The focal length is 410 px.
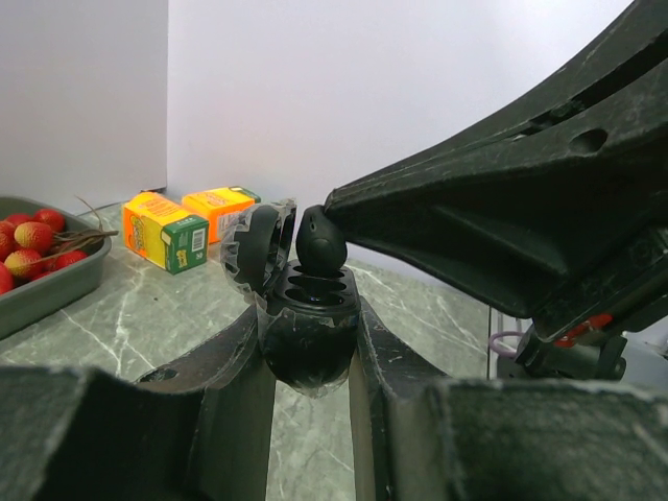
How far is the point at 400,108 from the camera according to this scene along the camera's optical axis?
2.211 feet

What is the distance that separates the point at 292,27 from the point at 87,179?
0.456 metres

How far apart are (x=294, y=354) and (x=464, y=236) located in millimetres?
67

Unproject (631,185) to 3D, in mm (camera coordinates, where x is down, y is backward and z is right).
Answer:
(-18, -106, 79)

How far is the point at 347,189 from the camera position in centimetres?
13.3

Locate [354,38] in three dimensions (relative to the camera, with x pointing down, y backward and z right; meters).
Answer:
(-0.349, -0.659, 0.035)

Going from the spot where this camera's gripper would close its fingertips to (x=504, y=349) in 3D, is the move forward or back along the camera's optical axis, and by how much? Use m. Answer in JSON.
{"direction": "forward", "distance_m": 0.431}

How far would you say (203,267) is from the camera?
0.641 m

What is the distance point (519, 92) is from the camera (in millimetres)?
603

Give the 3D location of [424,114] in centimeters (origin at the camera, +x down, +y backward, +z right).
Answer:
(-22.7, -66.5, 14.9)

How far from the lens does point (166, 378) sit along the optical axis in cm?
7.4

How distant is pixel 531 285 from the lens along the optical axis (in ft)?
0.454

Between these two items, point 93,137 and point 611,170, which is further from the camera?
point 93,137

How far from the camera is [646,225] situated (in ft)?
0.358

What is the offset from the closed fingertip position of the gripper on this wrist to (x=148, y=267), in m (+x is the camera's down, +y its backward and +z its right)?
(0.004, -0.464, -0.271)

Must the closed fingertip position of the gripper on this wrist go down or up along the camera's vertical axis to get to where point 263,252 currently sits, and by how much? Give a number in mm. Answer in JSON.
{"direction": "up", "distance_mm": 18}

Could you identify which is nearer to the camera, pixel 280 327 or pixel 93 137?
pixel 280 327

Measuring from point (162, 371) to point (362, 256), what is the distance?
715 millimetres

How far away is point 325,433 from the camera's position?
1.353ft

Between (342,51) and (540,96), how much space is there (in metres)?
0.622

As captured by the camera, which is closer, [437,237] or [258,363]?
[258,363]

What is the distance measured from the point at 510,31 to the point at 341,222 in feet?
1.960

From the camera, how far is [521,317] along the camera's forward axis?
14.1 cm

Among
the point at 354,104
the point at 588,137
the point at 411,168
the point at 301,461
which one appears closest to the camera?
the point at 588,137

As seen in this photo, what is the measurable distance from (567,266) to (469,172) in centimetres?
4.4

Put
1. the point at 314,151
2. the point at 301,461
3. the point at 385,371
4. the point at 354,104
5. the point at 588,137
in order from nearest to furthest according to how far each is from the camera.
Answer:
the point at 385,371, the point at 588,137, the point at 301,461, the point at 354,104, the point at 314,151

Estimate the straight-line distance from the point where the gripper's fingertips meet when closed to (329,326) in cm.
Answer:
4.2
